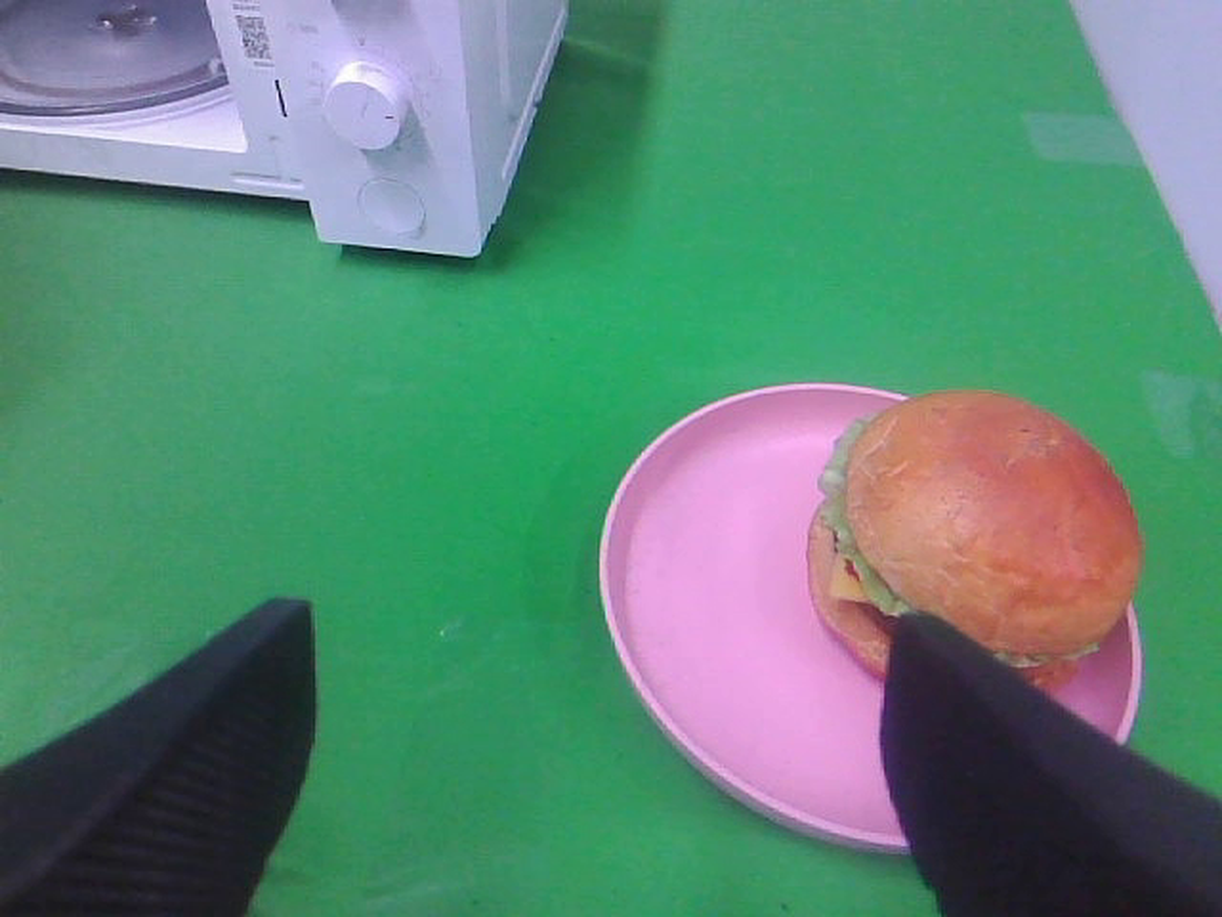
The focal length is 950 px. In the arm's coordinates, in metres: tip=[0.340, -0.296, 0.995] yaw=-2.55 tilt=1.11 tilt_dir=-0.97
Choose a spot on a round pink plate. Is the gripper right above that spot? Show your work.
Round pink plate: pixel (707, 575)
Spot straight below the gripper: below the picture
Error right in the picture ~ 0.041 m
Error up in the picture ~ 0.167 m
Picture right, in the arm's axes = (cos(yaw), sin(yaw)) = (cos(-2.55), sin(-2.55)) = (-0.830, -0.558)
Picture up, in the arm's axes = (-sin(yaw), cos(yaw)) = (0.558, -0.830)
Move = error right * picture right + error up * picture up = 0.041 * (-0.830, -0.558) + 0.167 * (0.558, -0.830) = (0.059, -0.161) m
Goal = tip + move = (0.340, -0.296) + (0.059, -0.161) = (0.399, -0.457) m
Length of the move = sqrt(0.059**2 + (-0.161)**2) = 0.171 m
Lined up (within 0.02 m)? 0.171 >= 0.02, so no
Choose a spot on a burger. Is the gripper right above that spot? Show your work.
Burger: pixel (984, 505)
Spot straight below the gripper: below the picture
Error right in the picture ~ 0.121 m
Error up in the picture ~ 0.131 m
Picture right, in the arm's axes = (cos(yaw), sin(yaw)) = (cos(-2.55), sin(-2.55)) = (-0.830, -0.558)
Picture up, in the arm's axes = (-sin(yaw), cos(yaw)) = (0.558, -0.830)
Move = error right * picture right + error up * picture up = 0.121 * (-0.830, -0.558) + 0.131 * (0.558, -0.830) = (-0.027, -0.176) m
Goal = tip + move = (0.340, -0.296) + (-0.027, -0.176) = (0.313, -0.472) m
Length of the move = sqrt((-0.027)**2 + (-0.176)**2) = 0.178 m
Lined up (within 0.02 m)? 0.178 >= 0.02, so no
